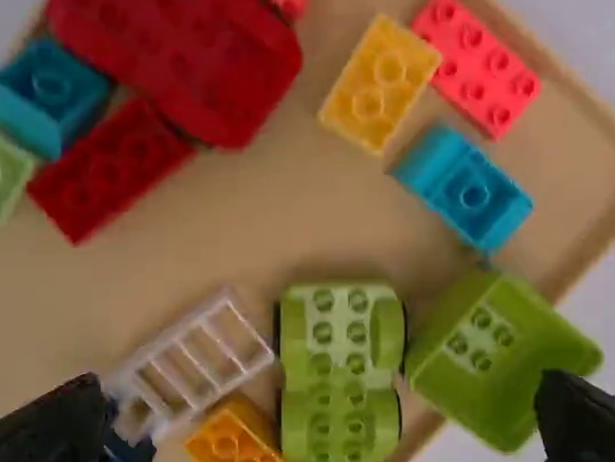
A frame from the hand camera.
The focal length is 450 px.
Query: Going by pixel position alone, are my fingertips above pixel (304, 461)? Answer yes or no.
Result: Yes.
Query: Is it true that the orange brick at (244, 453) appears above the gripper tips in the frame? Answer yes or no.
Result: No.
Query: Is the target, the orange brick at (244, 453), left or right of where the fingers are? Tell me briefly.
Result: left
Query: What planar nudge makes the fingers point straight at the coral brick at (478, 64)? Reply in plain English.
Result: 7.0 centimetres to the right and 5.3 centimetres up in the tool frame.
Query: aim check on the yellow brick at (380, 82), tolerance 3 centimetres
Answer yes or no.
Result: No.
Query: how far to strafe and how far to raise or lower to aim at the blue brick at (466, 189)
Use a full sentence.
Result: Move the gripper 6.4 centimetres to the right and 0.3 centimetres up.
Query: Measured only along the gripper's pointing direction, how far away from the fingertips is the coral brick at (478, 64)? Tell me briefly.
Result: Around 14.2 centimetres to go.
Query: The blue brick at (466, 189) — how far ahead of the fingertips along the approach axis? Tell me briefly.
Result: Roughly 11.6 centimetres.
